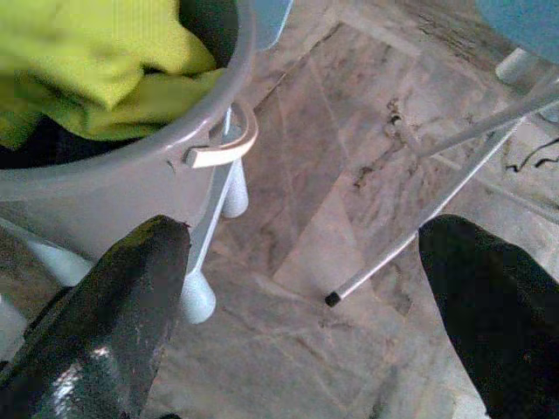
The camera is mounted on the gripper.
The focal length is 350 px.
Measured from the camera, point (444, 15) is 134.9 cm away.
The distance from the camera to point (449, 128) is 109.7 cm.
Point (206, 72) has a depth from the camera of 30.1 cm.
